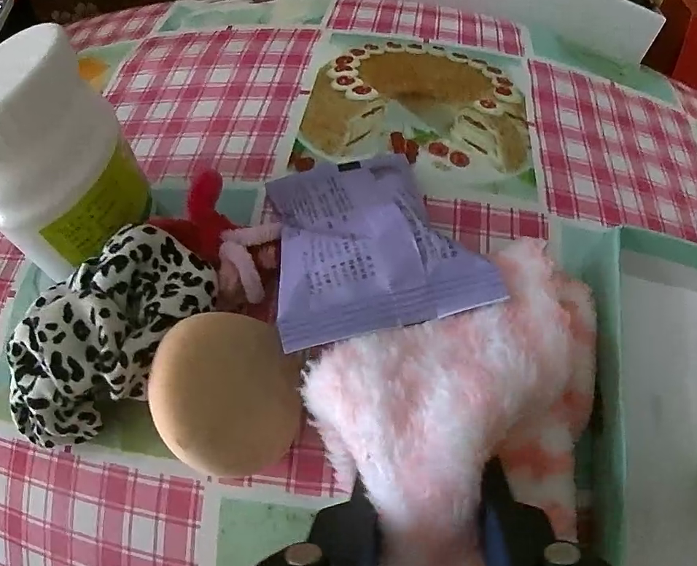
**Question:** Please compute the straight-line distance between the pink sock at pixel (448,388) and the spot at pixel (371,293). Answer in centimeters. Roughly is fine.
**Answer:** About 3cm

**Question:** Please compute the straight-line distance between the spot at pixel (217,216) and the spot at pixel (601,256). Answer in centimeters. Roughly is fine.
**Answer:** About 14cm

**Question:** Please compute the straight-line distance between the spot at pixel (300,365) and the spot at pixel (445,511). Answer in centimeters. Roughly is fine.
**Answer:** About 6cm

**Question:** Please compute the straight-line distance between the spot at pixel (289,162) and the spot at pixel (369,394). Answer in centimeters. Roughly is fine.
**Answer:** About 13cm

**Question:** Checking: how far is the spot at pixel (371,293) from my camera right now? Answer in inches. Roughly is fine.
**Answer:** About 5in

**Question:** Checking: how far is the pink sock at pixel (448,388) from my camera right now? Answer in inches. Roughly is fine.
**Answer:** About 4in

